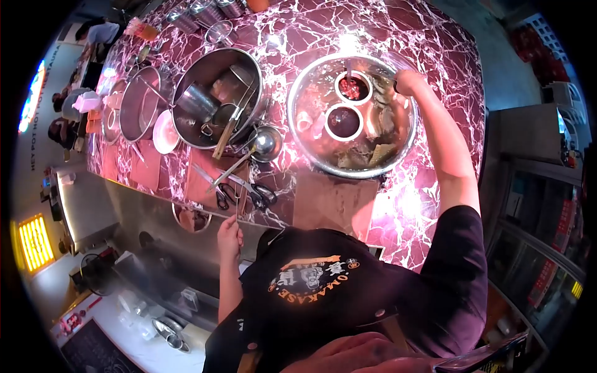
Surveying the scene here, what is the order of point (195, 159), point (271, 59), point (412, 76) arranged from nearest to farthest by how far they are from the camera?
1. point (412, 76)
2. point (271, 59)
3. point (195, 159)

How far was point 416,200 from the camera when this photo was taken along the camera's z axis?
0.603 meters

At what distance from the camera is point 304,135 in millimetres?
600

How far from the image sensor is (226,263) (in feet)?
1.495

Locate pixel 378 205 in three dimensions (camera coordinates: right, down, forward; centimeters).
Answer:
(25.3, 5.1, 61.8)

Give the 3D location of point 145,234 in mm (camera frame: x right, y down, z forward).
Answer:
(-1815, 502, 1577)

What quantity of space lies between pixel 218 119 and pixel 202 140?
0.098 meters

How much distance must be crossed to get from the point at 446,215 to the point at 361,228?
39.0cm

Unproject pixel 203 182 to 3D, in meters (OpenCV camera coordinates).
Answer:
(-0.386, -0.031, 0.660)

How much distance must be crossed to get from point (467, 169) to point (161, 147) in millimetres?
958

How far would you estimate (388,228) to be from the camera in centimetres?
63.1

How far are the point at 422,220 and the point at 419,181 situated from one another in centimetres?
15.2

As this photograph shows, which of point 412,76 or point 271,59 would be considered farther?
point 271,59

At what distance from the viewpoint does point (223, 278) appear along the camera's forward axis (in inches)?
17.47

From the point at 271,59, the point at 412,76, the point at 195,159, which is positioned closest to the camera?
the point at 412,76

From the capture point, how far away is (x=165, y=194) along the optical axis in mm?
693

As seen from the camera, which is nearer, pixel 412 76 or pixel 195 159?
pixel 412 76

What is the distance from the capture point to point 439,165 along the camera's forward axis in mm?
310

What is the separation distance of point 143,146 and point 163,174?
0.212 m

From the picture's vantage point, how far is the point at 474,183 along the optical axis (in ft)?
0.824

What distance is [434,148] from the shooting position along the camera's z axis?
1.055ft

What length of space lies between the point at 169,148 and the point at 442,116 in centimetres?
86.6
